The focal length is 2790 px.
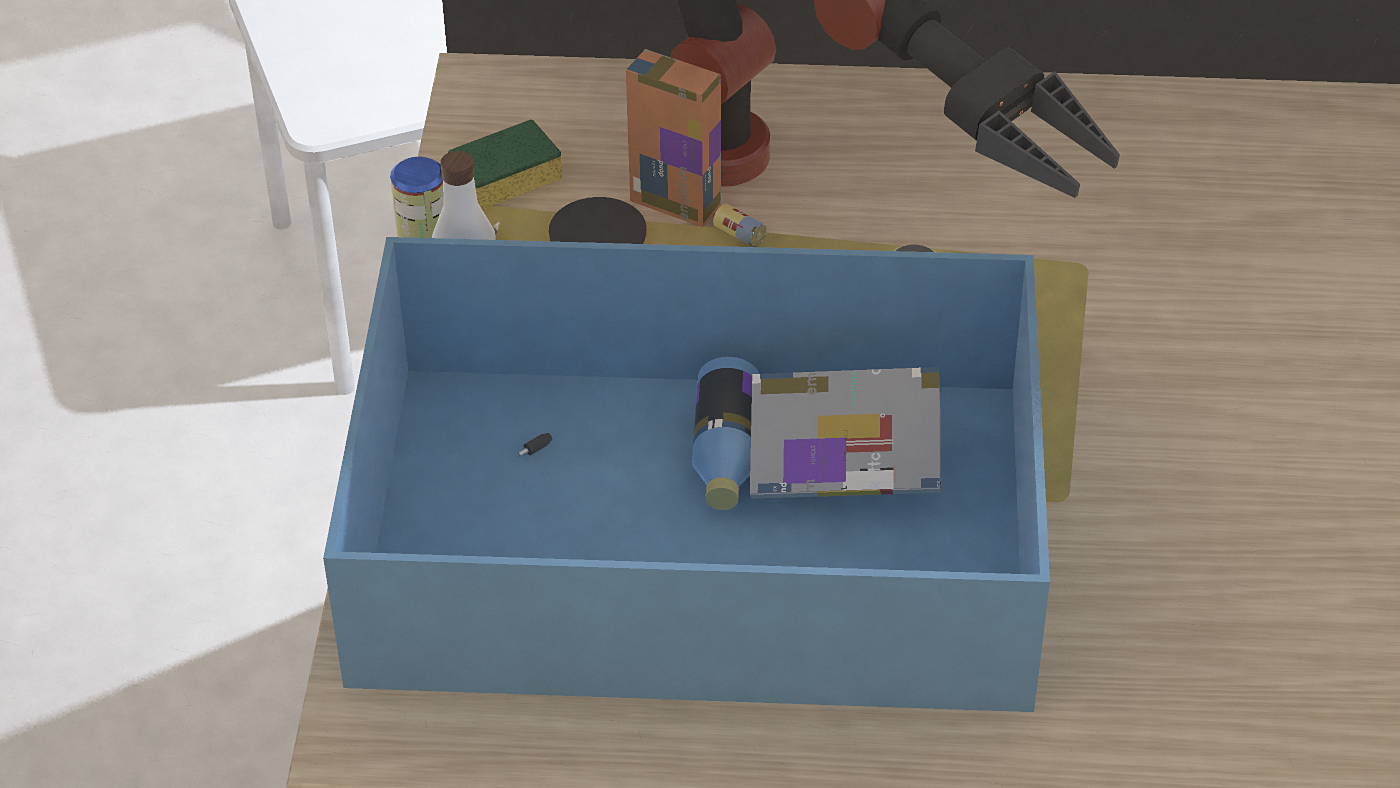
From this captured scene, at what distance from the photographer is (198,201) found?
4290 millimetres

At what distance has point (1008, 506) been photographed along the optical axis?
2571 millimetres

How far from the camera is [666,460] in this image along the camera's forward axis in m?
2.616

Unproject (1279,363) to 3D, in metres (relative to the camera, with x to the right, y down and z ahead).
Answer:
(0.563, -0.030, 2.707)

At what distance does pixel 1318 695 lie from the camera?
2416mm

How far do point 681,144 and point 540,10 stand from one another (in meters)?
0.427

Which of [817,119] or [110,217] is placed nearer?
[817,119]

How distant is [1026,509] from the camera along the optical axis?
2.458m

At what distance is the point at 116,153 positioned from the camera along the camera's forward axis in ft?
14.346

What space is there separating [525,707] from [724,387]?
1.236ft

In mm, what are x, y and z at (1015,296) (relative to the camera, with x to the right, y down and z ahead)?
(294, -91, 2594)

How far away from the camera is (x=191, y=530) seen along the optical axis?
3.805 m

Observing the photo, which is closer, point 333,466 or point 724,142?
point 724,142

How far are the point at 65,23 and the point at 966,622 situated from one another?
2737 mm

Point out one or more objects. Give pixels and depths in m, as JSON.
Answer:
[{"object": "book", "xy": [845, 433], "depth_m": 2.544}, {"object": "battery", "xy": [739, 225], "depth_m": 2.821}]

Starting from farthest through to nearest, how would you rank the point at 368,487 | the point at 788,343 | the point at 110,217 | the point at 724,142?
the point at 110,217
the point at 724,142
the point at 788,343
the point at 368,487

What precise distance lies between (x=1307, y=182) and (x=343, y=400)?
159.0 cm

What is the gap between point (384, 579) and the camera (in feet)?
7.625
